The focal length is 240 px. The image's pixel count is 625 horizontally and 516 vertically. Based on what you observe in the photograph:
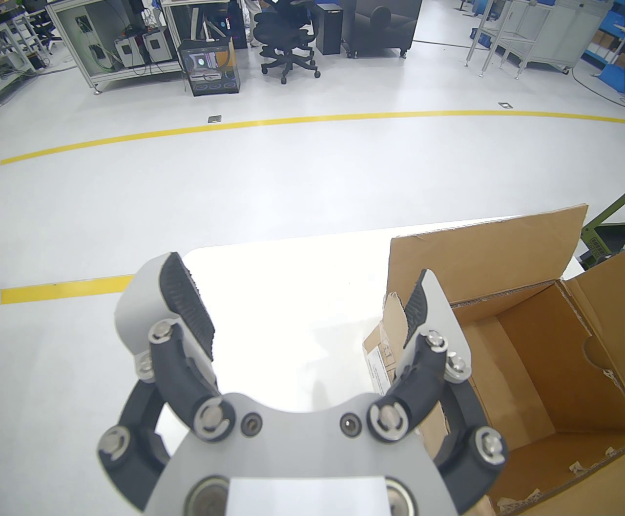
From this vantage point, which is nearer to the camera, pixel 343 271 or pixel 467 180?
pixel 343 271

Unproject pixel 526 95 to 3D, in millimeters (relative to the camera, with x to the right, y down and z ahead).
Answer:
(2572, -1915, 2413)

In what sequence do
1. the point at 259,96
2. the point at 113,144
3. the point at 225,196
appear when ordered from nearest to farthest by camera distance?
the point at 225,196
the point at 113,144
the point at 259,96

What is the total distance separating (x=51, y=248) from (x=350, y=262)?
182.9 centimetres

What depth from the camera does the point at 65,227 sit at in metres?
1.40

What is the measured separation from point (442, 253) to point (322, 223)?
115.2 centimetres

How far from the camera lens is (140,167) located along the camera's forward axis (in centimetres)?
170.3

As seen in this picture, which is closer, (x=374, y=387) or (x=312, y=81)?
(x=374, y=387)

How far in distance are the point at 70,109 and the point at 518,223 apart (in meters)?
3.75

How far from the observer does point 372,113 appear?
2099 millimetres

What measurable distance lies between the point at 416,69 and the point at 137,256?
11.559ft

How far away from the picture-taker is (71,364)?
3.202 ft

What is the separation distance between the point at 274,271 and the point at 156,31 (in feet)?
10.61

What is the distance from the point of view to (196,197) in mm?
1534

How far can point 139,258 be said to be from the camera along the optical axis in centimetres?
128.2

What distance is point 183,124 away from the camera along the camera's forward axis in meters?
2.01

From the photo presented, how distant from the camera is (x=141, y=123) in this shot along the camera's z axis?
203.8 cm

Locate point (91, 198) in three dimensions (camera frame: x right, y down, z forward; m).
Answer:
(-1.482, -0.438, 1.538)

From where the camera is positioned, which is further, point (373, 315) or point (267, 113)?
point (267, 113)

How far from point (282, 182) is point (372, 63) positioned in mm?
2418

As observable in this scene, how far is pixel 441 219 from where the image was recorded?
1.43 meters

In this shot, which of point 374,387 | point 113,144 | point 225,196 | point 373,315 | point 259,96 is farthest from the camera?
point 259,96

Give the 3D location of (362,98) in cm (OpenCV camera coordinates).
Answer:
(58.4, -161.4, 225.3)
